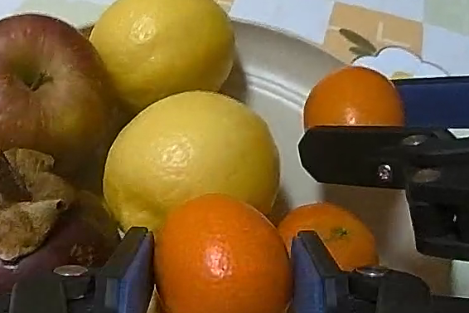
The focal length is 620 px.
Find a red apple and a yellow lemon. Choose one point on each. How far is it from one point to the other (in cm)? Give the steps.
Red apple: at (31, 84), depth ≈ 20.9 cm
Yellow lemon: at (191, 144), depth ≈ 19.2 cm
Difference across the image ≈ 6.0 cm
Depth difference = 20.9 − 19.2 = 1.7 cm
Total distance = √(difference across the image² + depth difference²) = √(6.0² + 1.7²) = 6.2 cm
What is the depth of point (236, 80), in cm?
29.1
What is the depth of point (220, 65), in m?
0.255
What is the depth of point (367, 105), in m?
0.206
